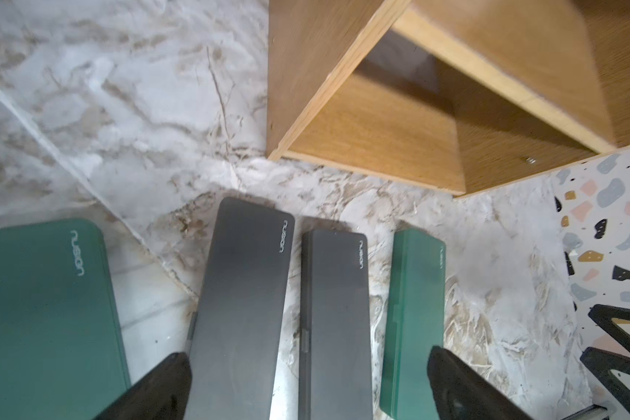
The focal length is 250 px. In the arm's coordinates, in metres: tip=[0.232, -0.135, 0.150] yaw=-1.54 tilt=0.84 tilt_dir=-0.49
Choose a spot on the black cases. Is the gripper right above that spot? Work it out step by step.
Black cases: at (239, 299)
Where the gripper would land: (237, 325)
Error right in the image ≈ 0.001 m
Error up in the image ≈ 0.018 m
Image right, in the arm's axes = (cos(yaw), sin(yaw)) = (cos(-1.54), sin(-1.54)) = (0.031, -1.000)
Image up, in the arm's axes = (-sin(yaw), cos(yaw)) = (1.000, 0.031)
Move = error right * image right + error up * image up = 0.001 * (0.031, -1.000) + 0.018 * (1.000, 0.031) = (0.018, 0.000) m
Target = tip + move = (0.232, -0.135) + (0.018, 0.000) = (0.250, -0.135) m
Distance to move = sqrt(0.018^2 + 0.000^2) = 0.018 m
Lined up (within 0.02 m)? 0.018 < 0.02, so yes
